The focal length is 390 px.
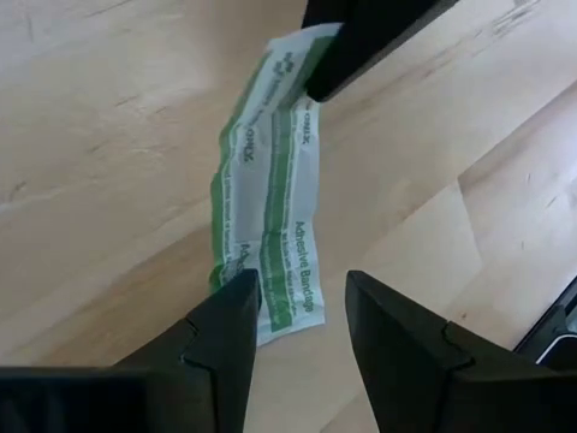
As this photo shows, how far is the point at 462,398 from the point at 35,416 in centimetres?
5.2

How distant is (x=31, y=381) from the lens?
0.106ft

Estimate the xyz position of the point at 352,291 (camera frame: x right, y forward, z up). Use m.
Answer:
(0.015, 0.095, -0.018)

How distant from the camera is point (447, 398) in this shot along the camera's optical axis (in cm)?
5.8

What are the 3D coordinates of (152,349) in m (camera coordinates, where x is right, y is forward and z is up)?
(-0.022, 0.060, -0.021)

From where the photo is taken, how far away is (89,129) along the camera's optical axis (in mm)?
90

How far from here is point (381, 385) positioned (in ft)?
0.264

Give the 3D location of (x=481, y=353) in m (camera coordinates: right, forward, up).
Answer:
(0.030, 0.062, -0.021)

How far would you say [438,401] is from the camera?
0.061m

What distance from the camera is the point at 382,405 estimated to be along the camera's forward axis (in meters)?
0.080

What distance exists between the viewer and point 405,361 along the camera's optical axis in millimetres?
70

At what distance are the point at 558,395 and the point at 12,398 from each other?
0.052 metres

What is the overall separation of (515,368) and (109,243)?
0.087m

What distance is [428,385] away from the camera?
0.207 feet

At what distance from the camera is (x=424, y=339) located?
2.61 inches

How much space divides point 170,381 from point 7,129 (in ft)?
0.246
